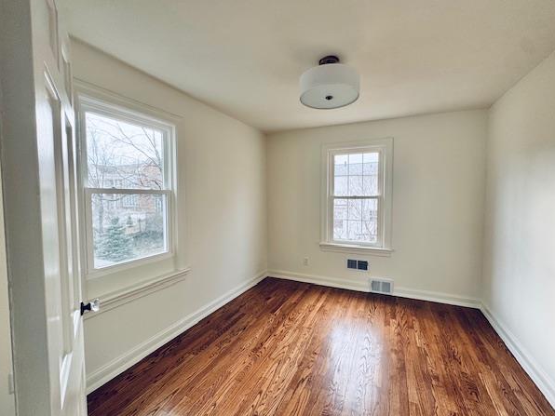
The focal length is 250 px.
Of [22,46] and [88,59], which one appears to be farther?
[88,59]

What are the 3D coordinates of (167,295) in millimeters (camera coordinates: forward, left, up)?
(2359, 1027, -816)

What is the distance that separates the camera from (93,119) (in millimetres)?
1837

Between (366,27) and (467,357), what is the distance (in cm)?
263

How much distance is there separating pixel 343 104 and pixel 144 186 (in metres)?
1.83

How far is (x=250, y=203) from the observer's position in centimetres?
368

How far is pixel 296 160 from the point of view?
12.7 ft

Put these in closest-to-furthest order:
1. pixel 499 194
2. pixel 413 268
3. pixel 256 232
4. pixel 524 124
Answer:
pixel 524 124 → pixel 499 194 → pixel 413 268 → pixel 256 232

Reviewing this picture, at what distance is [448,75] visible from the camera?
82.3 inches

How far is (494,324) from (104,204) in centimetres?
375

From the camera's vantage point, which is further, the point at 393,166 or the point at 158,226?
the point at 393,166

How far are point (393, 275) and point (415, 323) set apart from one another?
2.55 ft

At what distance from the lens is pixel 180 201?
2.47m

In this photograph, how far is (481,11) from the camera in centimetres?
136

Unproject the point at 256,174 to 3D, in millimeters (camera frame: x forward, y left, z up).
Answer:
(3816, 314, 510)

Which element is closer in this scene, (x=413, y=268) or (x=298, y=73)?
(x=298, y=73)

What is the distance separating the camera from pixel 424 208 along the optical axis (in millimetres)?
3140

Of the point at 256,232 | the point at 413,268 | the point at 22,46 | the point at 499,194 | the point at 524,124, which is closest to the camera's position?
the point at 22,46

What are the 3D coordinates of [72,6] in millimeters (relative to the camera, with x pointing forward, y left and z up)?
(1363, 1095, 1079)

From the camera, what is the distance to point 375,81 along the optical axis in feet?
7.24

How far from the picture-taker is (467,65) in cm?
192

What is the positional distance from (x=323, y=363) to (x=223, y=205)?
78.3 inches

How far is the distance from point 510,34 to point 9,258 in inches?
99.1
